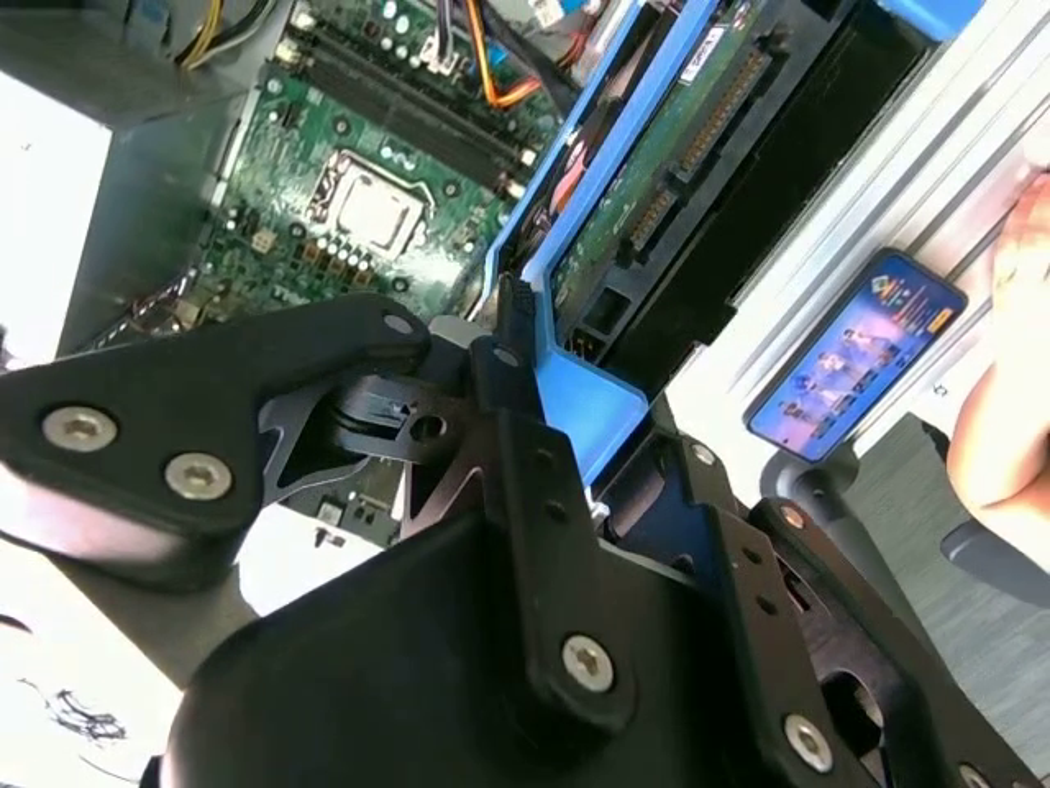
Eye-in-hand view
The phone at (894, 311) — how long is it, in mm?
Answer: Somewhere around 163 mm.
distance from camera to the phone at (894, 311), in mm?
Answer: Estimated at 458 mm.
